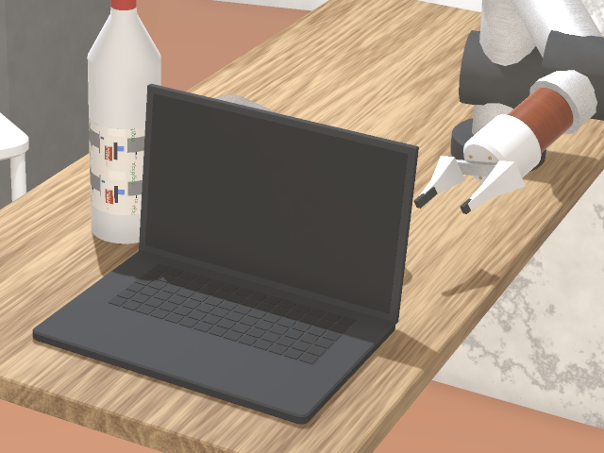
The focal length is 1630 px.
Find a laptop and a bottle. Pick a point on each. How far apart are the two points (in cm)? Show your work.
Laptop: at (252, 257), depth: about 191.6 cm
Bottle: at (119, 121), depth: about 195.3 cm
Offset across the image: about 22.9 cm
Depth offset = 195.3 - 191.6 = 3.7 cm
Distance = sqrt(offset across the image^2 + depth offset^2) = sqrt(22.9^2 + 3.7^2) = 23.2 cm
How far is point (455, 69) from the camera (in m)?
2.617
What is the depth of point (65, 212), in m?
2.098
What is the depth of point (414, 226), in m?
2.101
